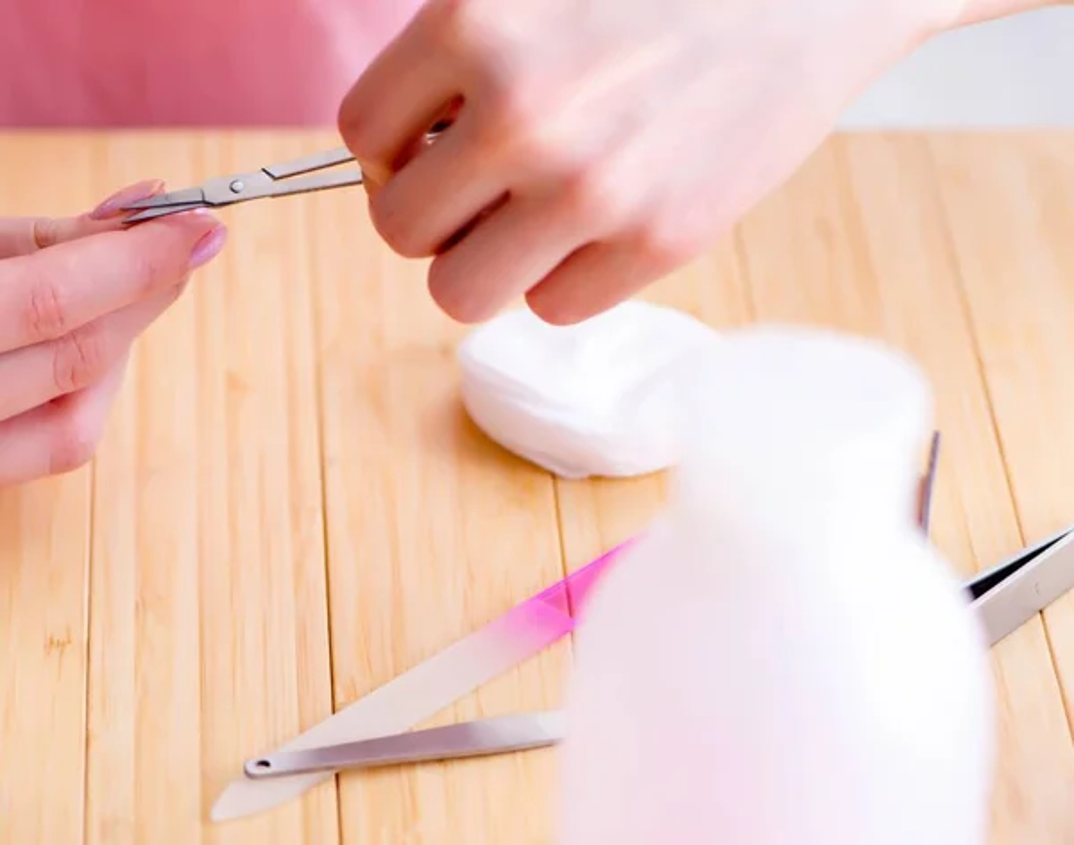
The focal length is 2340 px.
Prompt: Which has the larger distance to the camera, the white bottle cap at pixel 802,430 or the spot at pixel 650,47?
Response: The spot at pixel 650,47.

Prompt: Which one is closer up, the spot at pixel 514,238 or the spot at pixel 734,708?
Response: The spot at pixel 734,708.

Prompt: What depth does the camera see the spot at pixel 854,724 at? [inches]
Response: 12.1 inches.

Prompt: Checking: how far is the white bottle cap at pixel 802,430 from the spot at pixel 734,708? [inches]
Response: 1.5 inches.

